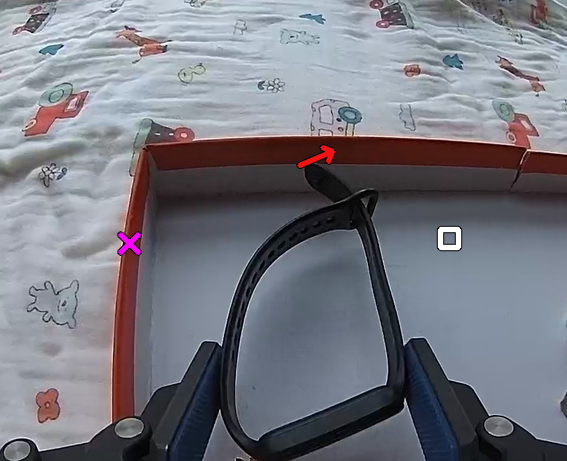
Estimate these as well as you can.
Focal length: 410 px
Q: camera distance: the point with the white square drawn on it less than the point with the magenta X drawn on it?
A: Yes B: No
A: B
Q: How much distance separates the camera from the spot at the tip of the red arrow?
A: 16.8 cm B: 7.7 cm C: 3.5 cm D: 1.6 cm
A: A
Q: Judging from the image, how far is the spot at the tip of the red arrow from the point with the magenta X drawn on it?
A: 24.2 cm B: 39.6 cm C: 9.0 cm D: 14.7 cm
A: C
